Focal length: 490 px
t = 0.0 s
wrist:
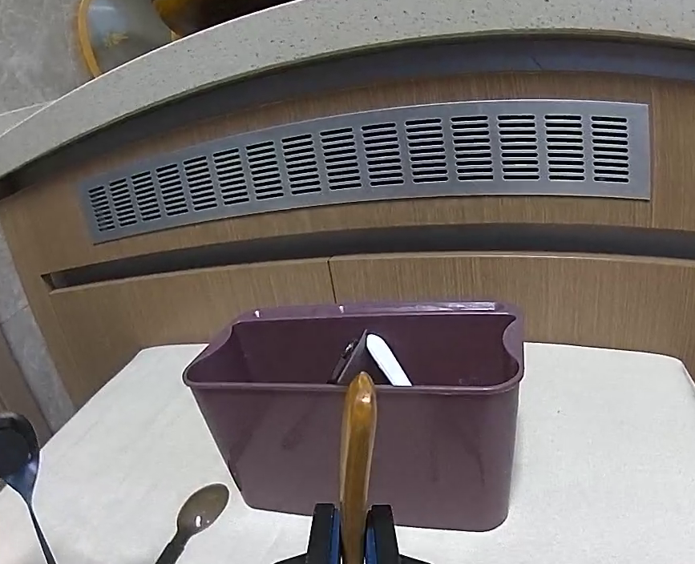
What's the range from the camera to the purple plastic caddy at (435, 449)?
~9 inches
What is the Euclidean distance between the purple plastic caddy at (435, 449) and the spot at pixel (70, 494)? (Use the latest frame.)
~12 inches
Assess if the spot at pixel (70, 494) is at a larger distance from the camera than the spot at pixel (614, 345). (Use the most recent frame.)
no
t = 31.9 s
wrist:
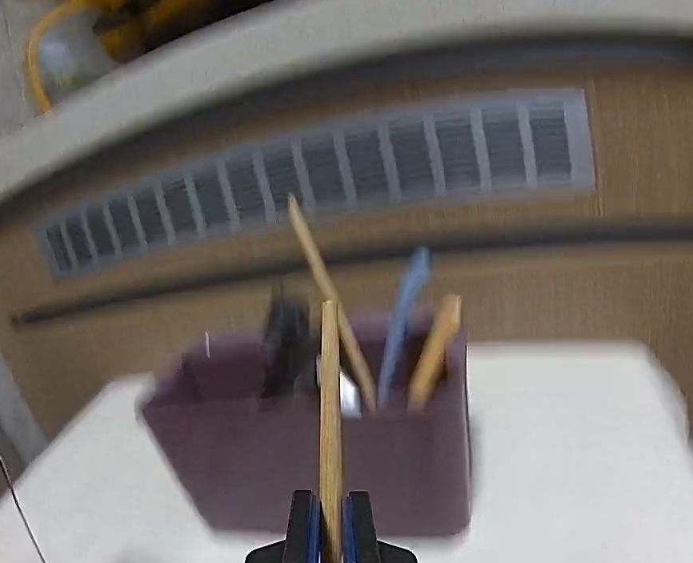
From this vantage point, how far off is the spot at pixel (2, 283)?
~22 inches
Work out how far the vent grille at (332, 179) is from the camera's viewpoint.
~16 inches
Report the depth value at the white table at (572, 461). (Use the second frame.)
~11 inches
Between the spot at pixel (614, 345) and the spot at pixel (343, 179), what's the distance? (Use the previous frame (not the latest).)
~11 inches
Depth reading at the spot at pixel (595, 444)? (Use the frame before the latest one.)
~12 inches
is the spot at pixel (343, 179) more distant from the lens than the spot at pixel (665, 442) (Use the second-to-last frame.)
yes
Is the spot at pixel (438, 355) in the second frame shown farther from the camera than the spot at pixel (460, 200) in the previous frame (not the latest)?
no
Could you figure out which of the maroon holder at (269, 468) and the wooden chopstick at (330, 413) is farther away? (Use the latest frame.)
the maroon holder
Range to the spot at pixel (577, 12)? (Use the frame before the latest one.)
~12 inches
